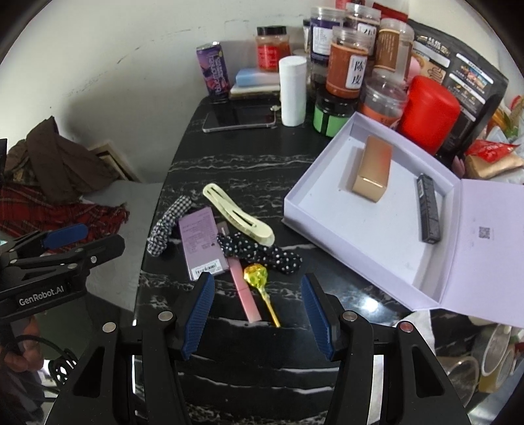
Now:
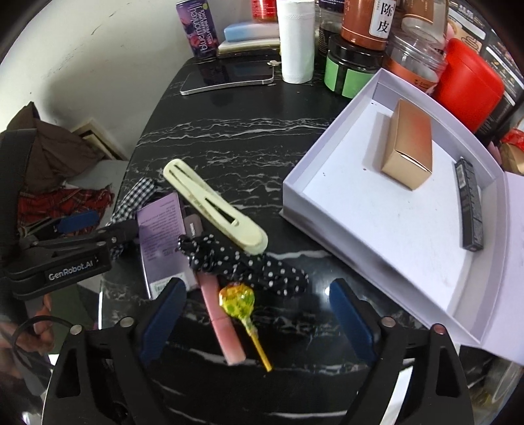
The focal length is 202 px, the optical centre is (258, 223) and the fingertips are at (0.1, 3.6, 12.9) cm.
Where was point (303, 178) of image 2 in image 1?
[298, 196]
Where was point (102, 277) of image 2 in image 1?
[141, 270]
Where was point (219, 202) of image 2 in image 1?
[242, 213]
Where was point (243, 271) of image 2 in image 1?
[260, 255]
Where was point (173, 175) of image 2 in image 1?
[210, 194]
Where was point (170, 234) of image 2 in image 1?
[207, 235]
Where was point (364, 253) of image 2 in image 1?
[341, 246]
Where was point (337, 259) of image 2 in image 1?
[321, 249]
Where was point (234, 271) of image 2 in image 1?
[254, 254]
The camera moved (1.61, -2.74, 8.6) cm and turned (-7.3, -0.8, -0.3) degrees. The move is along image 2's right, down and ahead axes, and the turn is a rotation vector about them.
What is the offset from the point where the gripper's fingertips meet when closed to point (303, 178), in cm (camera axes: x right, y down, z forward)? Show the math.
In image 1: (298, 196)
Lens distortion: small
Without the rotation = (298, 196) rotated by (7.3, 0.8, 0.3) degrees = (302, 169)
Disparity in y = 169 - 178 = -9 px, too small to triangulate
Estimated depth ~ 15.2 cm
Right of the camera ~ 3.6 cm
Down from the camera ~ -3.5 cm
From the fingertips = (right, down, depth) - fingertips = (3.6, -3.5, 15.2) - (0.1, 3.6, 12.9) = (3.5, -7.1, 2.3) cm
Between the fingers? no
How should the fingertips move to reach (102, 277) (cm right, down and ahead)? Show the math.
In image 1: (141, 270)
Lens distortion: too large to triangulate
Estimated depth ~ 17.8 cm
Right of the camera ~ -18.2 cm
Down from the camera ~ 6.3 cm
From the fingertips = (right, down, depth) - fingertips = (-18.2, 6.3, 17.8) - (0.1, 3.6, 12.9) = (-18.3, 2.7, 4.9) cm
Between the fingers? no
